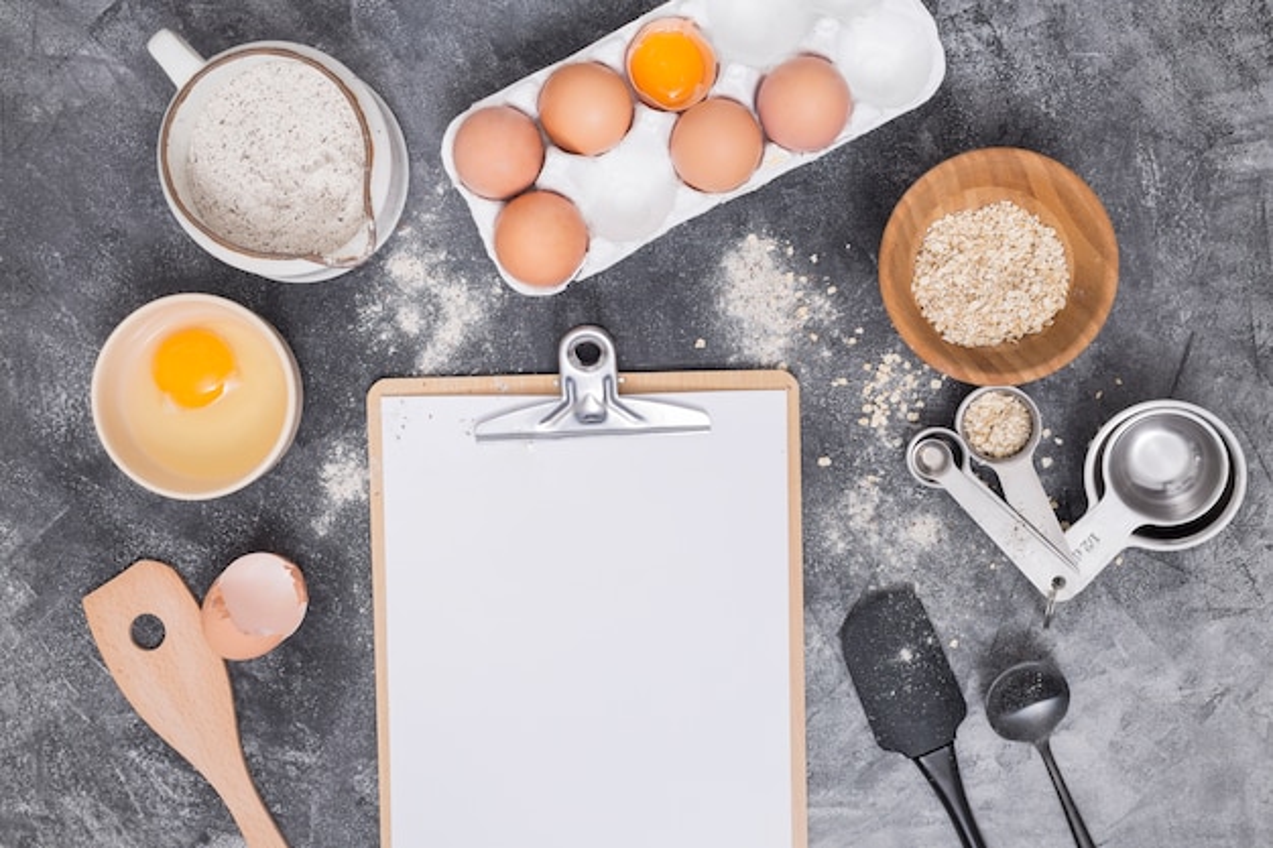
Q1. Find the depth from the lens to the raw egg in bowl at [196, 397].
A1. Around 86.8 cm.

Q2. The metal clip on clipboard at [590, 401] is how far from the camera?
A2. About 88.3 cm from the camera.

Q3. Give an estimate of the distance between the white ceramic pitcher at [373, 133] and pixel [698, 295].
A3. Looks like 18.8 cm.

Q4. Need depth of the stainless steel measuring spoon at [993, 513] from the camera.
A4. Roughly 86.9 cm from the viewpoint.

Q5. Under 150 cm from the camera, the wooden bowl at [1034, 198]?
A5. Yes

